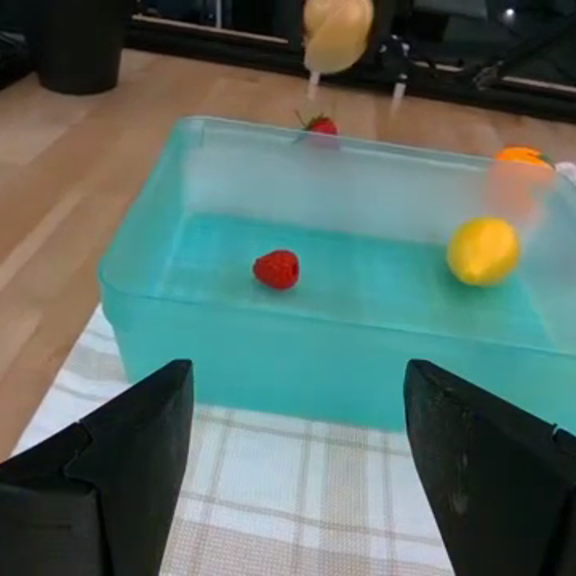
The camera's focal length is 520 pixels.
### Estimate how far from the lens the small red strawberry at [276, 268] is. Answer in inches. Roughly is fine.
12 inches

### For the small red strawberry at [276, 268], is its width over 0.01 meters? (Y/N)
Y

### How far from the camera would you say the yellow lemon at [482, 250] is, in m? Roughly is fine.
0.31 meters

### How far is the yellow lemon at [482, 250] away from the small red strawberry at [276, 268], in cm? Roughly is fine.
13 centimeters

